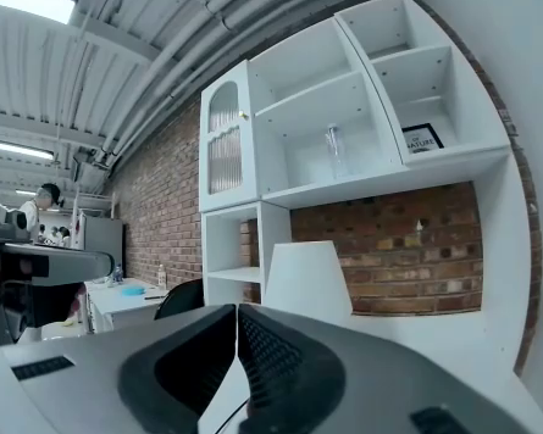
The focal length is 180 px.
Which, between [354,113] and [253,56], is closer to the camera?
[354,113]

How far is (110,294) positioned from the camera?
1022mm

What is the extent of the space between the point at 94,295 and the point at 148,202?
1066 mm

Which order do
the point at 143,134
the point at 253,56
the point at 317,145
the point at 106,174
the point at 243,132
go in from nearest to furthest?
the point at 243,132 → the point at 317,145 → the point at 253,56 → the point at 143,134 → the point at 106,174

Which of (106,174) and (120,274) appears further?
(106,174)

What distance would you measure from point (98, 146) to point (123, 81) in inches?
54.34

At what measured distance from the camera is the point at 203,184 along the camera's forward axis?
0.71 m

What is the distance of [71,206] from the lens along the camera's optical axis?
2.29 metres

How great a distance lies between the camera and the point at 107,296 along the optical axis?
97.1 cm

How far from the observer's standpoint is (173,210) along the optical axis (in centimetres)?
138.3

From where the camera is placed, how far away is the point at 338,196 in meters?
0.61

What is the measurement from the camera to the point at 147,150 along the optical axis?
6.110 ft

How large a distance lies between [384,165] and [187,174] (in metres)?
1.29

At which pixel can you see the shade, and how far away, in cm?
(308, 281), 38.8 cm

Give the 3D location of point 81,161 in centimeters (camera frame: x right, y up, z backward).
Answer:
(-331.2, 101.3, -214.5)

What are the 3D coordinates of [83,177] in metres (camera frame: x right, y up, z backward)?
(-3.836, 0.846, -2.586)

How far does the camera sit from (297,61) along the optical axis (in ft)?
2.22

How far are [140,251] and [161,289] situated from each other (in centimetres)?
66.3
